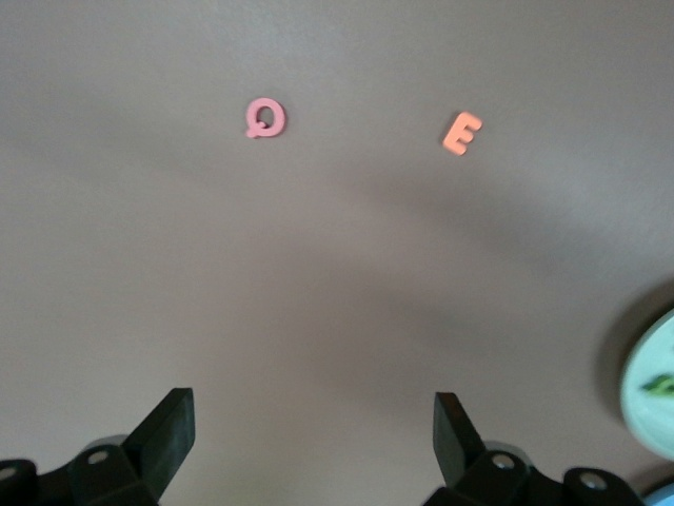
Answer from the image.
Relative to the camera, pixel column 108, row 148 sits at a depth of 37.7 cm.
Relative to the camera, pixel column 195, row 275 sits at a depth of 41.2 cm.
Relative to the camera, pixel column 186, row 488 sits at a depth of 50.7 cm.
